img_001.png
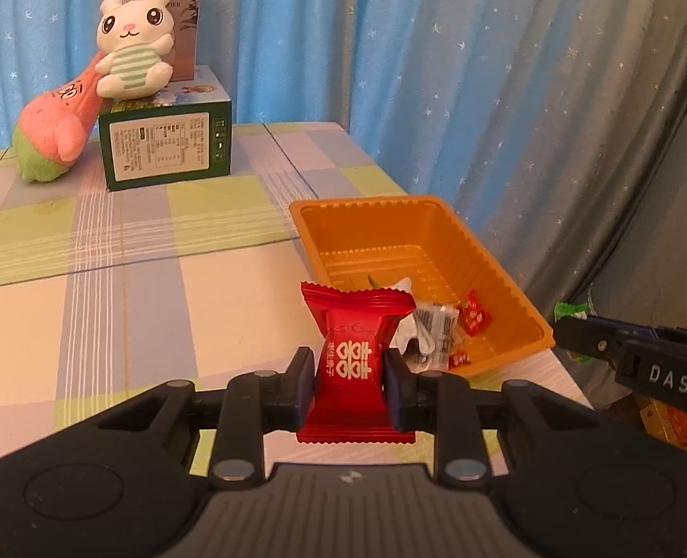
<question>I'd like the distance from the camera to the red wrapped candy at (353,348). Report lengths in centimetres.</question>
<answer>Roughly 14.2 centimetres from the viewpoint.</answer>
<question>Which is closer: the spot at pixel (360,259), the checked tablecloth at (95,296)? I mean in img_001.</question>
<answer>The checked tablecloth at (95,296) is closer to the camera.</answer>
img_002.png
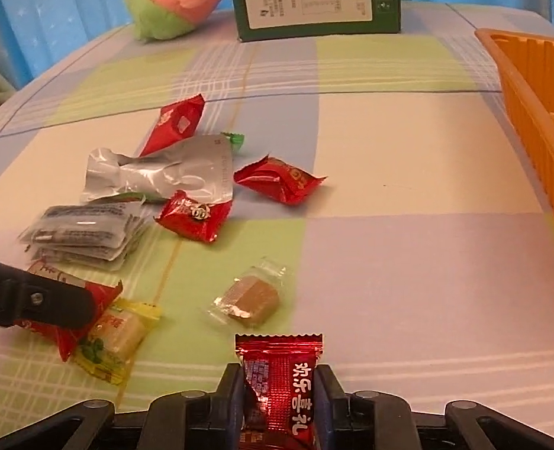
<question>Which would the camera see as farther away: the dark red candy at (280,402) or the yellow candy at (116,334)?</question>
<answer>The yellow candy is more distant.</answer>
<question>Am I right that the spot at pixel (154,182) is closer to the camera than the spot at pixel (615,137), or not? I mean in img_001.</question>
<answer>yes</answer>
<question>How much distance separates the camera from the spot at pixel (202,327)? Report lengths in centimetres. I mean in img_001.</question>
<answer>39.4 centimetres, roughly.</answer>
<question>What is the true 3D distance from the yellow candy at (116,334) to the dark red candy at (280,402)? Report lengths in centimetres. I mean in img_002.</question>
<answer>Roughly 9.7 centimetres.</answer>
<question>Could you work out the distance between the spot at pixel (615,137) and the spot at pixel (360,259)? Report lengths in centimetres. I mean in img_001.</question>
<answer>Looks like 104.7 centimetres.</answer>
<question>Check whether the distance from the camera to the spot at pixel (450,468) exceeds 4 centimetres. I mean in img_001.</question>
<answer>yes</answer>
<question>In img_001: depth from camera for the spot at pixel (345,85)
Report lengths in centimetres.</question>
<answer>The spot at pixel (345,85) sits about 79.7 centimetres away.</answer>
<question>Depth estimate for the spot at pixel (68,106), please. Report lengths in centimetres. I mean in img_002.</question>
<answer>It's roughly 46.6 centimetres from the lens.</answer>
